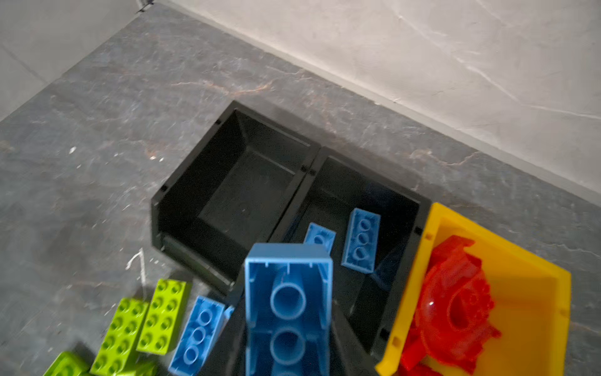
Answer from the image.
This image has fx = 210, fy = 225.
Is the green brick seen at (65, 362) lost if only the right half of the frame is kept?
yes
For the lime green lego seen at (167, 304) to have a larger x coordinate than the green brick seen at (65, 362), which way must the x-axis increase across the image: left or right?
right
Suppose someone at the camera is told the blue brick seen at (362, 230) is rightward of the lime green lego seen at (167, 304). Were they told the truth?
yes
